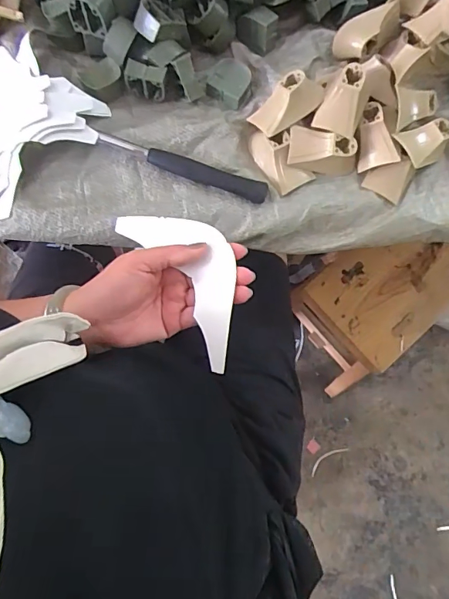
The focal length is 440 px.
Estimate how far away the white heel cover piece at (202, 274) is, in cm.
37.5
